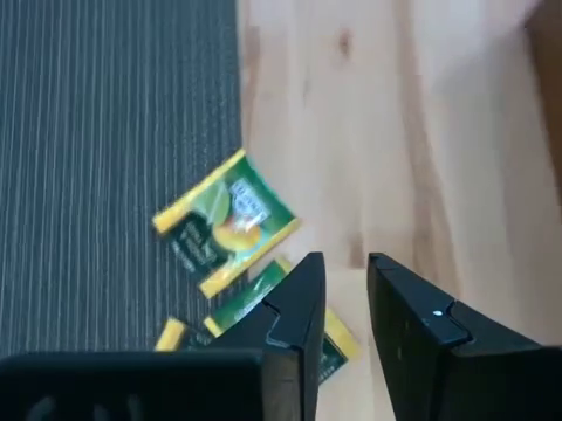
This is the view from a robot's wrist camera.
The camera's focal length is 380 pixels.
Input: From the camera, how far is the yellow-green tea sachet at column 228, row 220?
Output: 245mm
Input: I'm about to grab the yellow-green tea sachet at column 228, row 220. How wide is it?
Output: 74mm
